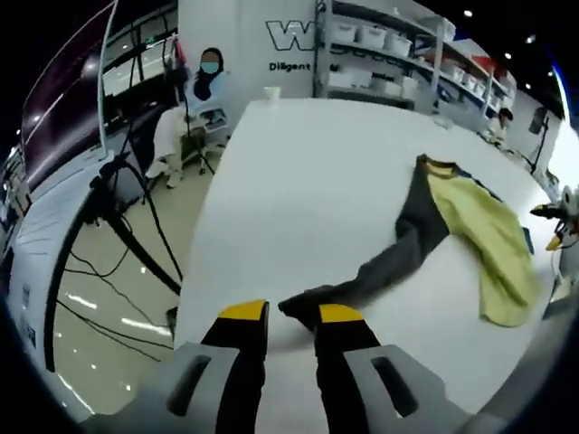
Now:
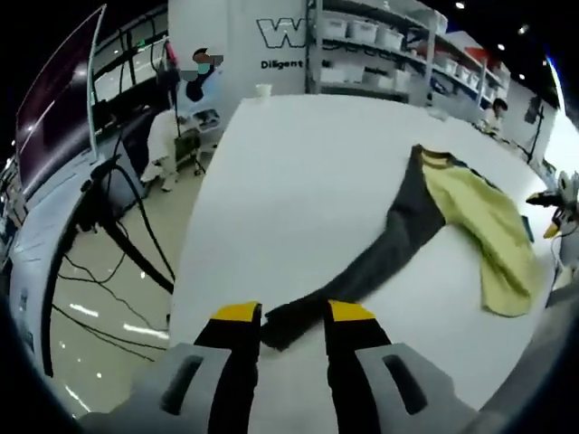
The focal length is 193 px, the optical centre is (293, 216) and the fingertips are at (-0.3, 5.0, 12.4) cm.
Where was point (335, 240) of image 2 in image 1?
[343, 247]
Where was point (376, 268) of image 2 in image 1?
[382, 275]
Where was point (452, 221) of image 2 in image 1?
[456, 232]
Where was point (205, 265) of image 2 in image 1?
[214, 266]
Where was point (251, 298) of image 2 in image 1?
[258, 296]
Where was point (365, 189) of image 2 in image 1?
[372, 197]
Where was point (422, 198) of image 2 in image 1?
[427, 208]
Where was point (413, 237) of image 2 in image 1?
[418, 246]
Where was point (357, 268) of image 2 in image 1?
[365, 275]
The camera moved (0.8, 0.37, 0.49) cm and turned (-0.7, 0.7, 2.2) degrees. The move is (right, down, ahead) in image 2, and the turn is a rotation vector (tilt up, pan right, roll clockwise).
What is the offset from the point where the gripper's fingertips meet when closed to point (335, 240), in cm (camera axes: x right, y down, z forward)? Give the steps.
Match in image 1: (343, 247)
Lens distortion: small
Corrected for the turn = (343, 247) rotated by (0.7, -0.7, -2.2) degrees = (342, 243)
Disparity in x = 342 − 335 = 7 px, too small to triangulate
Estimated depth ≈ 22.0 cm
Right of the camera = (x − centre x) × depth ÷ focal length = (335 − 293) × 22.0 ÷ 193 = 4.8 cm
Down from the camera = (y − centre y) × depth ÷ focal length = (240 − 216) × 22.0 ÷ 193 = 2.7 cm
Offset = (right, down, depth) − fingertips = (4.8, 2.7, 22.0) − (-0.3, 5.0, 12.4) = (5.1, -2.3, 9.6) cm
Between the fingers? no
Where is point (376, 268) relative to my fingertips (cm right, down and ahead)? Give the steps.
Match in image 1: (382, 275)
Lens distortion: too large to triangulate
Estimated depth ≈ 17.7 cm
Right of the camera ≈ 8.4 cm
Down from the camera ≈ 5.2 cm
Offset = (right, down, depth) − fingertips = (8.4, 5.2, 17.7) − (-0.3, 5.0, 12.4) = (8.7, 0.2, 5.3) cm
Between the fingers? no
